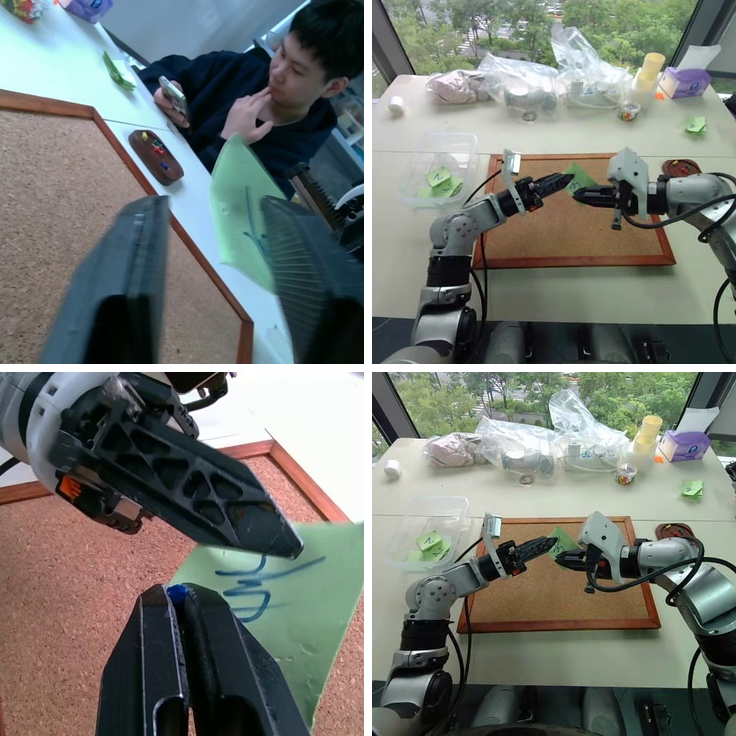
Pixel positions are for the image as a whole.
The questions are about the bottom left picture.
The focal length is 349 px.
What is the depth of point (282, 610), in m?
0.114
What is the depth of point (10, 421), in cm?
15.3
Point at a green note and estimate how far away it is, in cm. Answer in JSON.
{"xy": [292, 593], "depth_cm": 11.5}
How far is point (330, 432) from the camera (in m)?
0.341
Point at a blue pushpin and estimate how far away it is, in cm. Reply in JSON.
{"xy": [176, 593], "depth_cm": 8.9}
